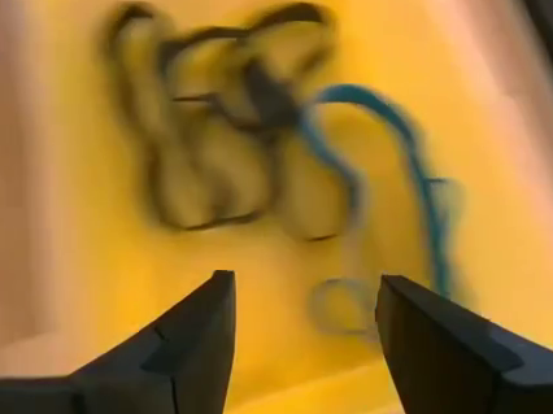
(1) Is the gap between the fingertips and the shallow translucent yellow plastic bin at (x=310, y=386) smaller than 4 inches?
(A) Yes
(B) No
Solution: B
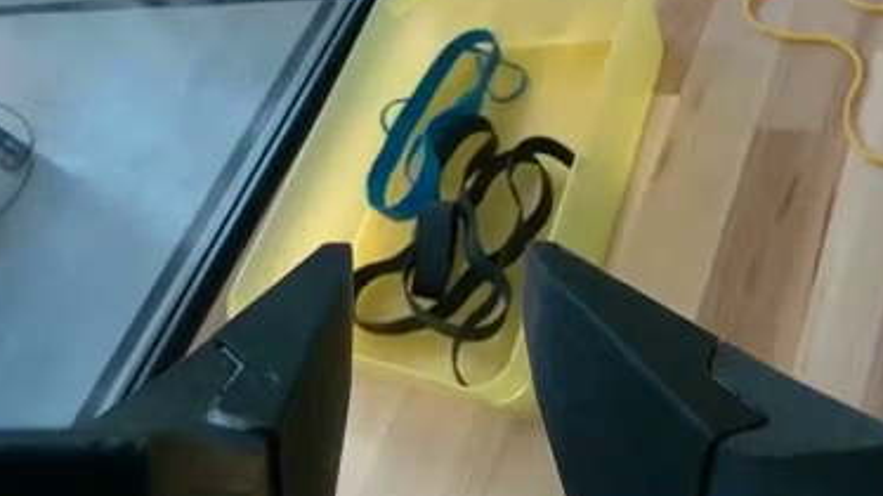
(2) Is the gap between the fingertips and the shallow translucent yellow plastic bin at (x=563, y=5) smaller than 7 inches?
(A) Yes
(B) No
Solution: B
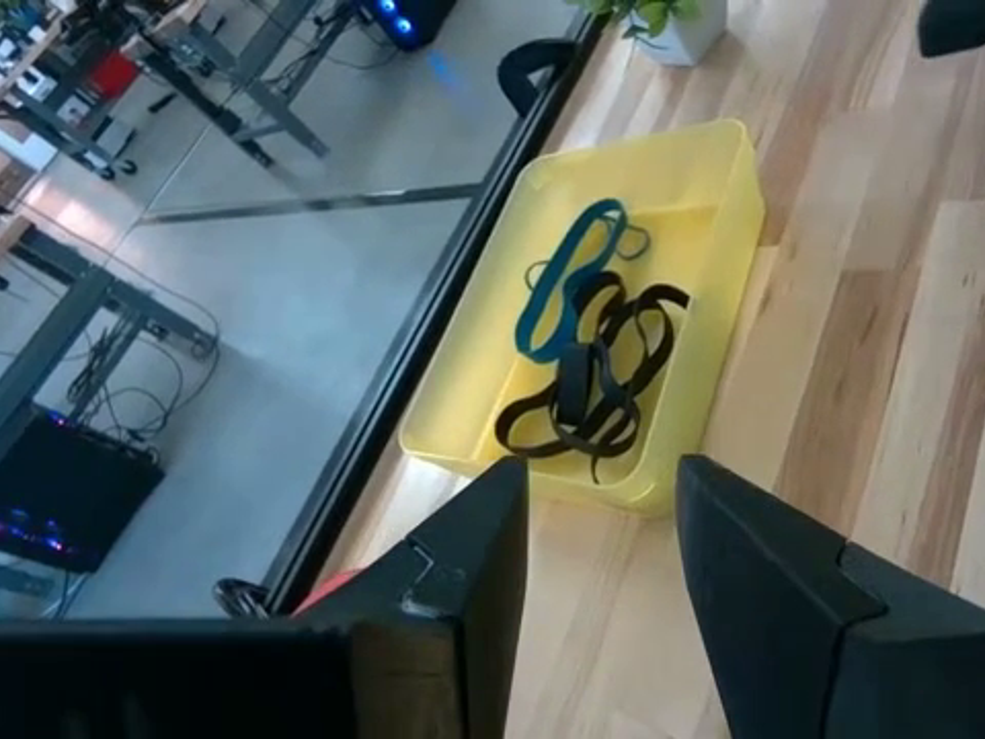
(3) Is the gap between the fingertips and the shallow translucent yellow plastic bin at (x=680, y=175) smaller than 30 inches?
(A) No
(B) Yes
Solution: B
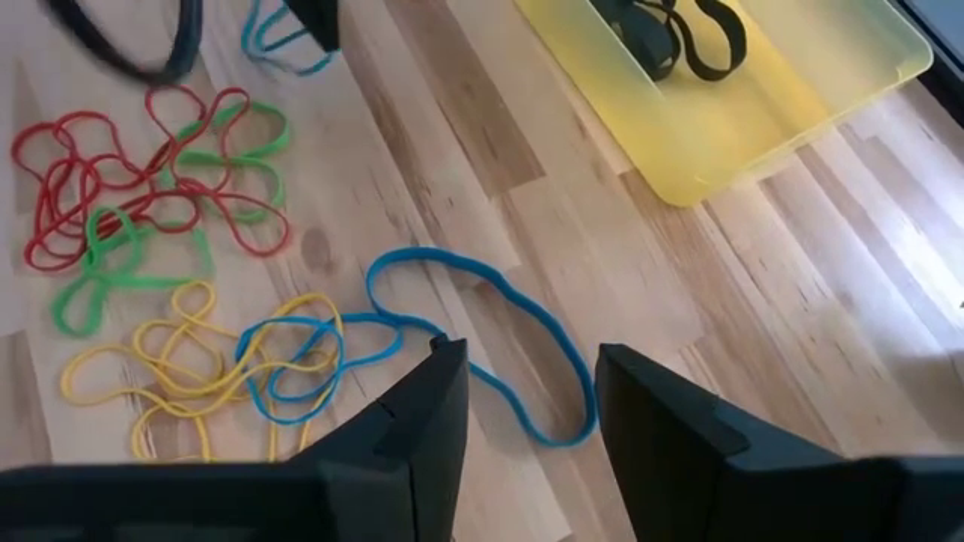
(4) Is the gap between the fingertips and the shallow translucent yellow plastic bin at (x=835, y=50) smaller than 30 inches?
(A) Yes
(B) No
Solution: A
